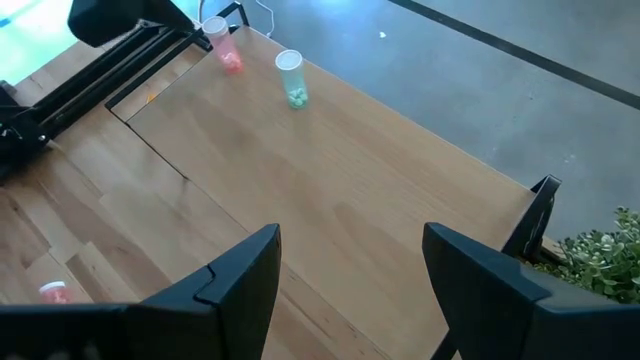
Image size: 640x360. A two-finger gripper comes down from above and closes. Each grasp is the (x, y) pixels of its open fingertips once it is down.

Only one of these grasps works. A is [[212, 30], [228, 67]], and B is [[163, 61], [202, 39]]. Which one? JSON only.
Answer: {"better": "A", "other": "misses"}

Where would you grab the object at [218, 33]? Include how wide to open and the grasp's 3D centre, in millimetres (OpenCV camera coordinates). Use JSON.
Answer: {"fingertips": [[204, 54], [243, 39]], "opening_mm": 49, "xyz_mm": [-119, -156, 377]}

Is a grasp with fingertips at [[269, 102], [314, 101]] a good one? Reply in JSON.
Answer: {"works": false, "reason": "slips"}

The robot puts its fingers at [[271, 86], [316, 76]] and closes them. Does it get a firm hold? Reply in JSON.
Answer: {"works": true}

